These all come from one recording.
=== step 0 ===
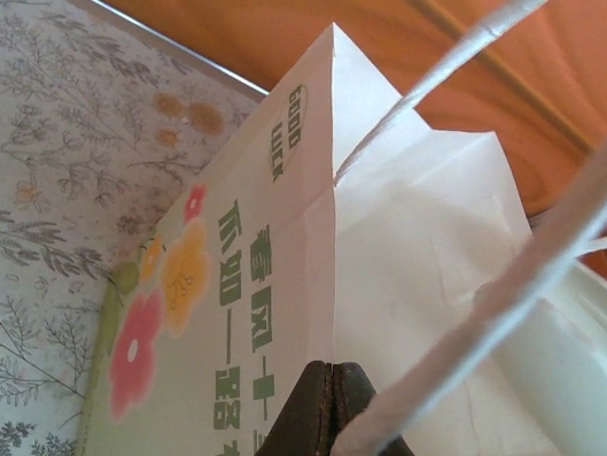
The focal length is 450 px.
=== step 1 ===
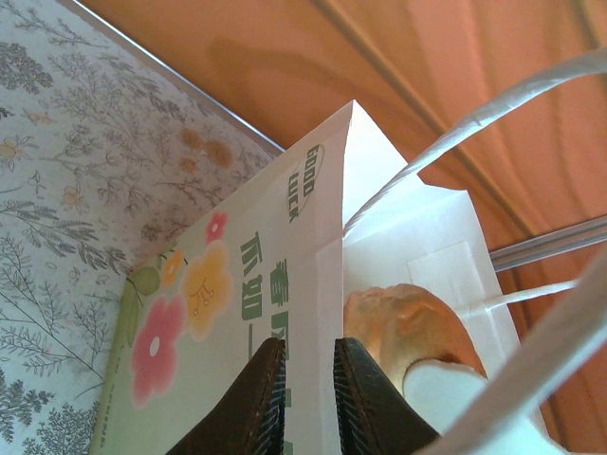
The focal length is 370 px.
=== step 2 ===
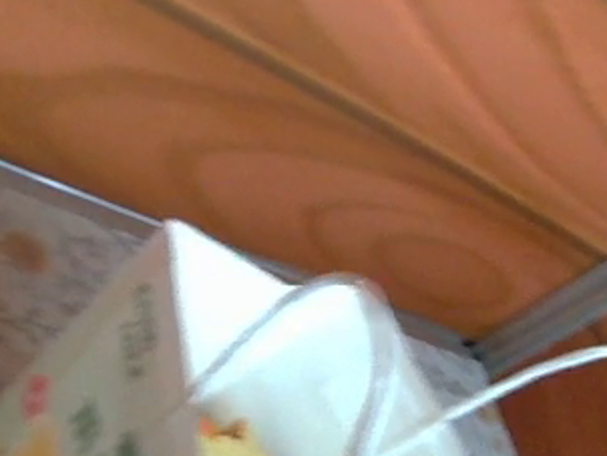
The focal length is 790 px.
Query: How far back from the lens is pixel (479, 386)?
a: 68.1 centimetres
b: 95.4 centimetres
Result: b
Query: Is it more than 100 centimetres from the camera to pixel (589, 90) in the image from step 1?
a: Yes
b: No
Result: b
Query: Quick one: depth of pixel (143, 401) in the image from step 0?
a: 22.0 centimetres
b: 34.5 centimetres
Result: a
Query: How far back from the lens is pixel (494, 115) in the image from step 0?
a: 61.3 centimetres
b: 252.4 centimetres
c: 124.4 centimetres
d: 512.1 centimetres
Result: a
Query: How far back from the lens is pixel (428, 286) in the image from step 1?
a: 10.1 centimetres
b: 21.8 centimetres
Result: b
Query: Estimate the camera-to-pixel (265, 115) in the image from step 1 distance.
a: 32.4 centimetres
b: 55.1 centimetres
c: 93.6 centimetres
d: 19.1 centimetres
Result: b
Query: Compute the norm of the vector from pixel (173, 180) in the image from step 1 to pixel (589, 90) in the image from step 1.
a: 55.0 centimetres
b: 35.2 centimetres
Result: a
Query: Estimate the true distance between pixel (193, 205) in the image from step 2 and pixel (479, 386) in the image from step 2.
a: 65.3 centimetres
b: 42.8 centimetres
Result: b
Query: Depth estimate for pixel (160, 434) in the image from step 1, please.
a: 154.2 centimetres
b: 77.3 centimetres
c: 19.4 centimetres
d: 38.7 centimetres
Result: c
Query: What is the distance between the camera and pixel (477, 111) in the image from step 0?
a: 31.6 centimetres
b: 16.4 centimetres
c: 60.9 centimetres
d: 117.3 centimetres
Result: c
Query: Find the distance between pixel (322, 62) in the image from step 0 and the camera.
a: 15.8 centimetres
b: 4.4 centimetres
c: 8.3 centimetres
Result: a
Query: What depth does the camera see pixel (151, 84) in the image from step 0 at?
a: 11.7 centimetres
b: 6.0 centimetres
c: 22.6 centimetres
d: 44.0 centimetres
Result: d
